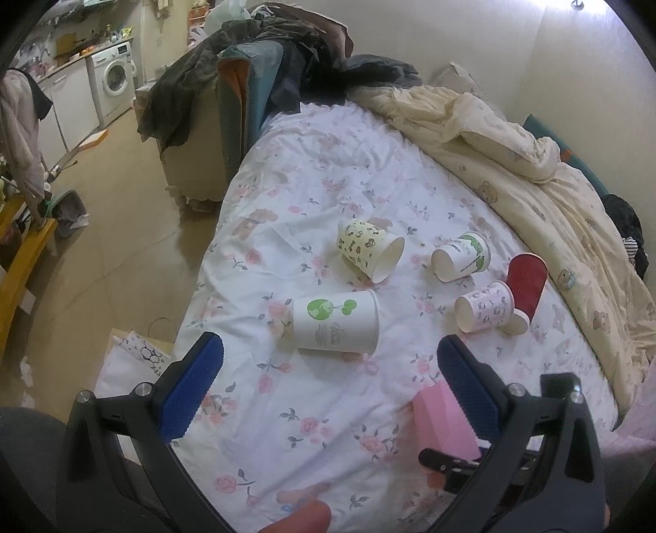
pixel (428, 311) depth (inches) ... 13
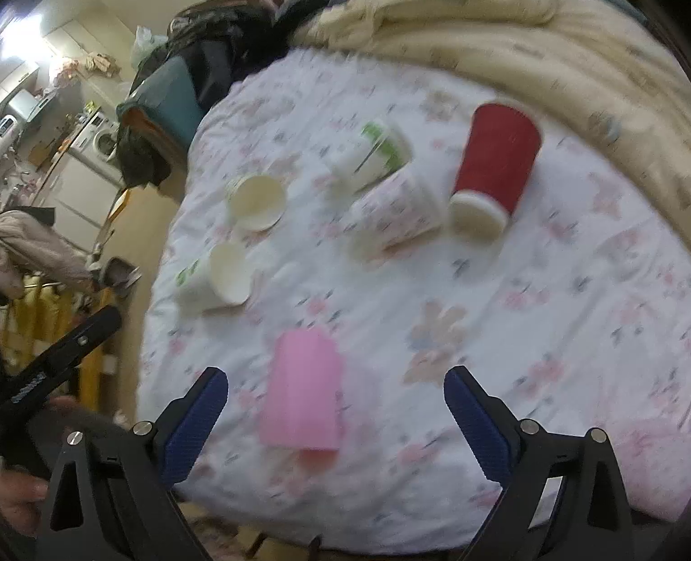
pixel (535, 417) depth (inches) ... 6
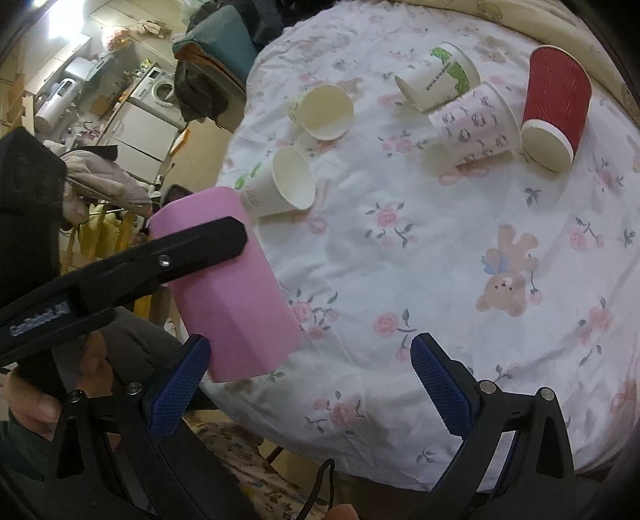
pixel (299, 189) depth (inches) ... 10
